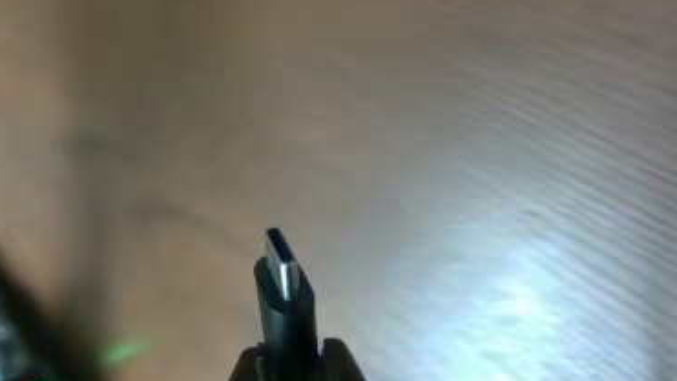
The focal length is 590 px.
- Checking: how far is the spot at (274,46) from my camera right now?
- I'd say 0.279 metres.
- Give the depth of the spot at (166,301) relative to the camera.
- Depth: 0.367 metres.
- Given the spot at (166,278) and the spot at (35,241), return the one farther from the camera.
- My answer is the spot at (35,241).
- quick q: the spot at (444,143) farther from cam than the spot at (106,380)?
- no
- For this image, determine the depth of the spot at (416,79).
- It's roughly 0.237 metres from the lens.
